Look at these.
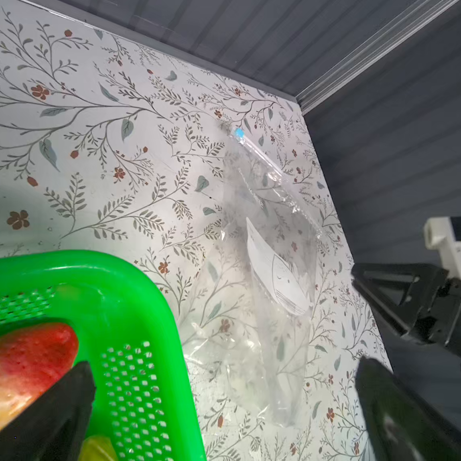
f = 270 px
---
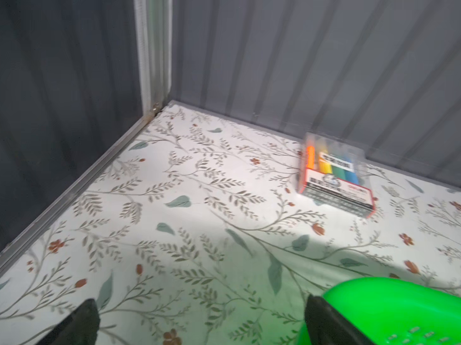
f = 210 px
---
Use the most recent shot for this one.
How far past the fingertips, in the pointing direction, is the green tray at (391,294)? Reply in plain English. Looks like 1.6 cm.
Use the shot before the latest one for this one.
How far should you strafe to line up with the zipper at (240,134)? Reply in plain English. Probably 3.1 cm right.
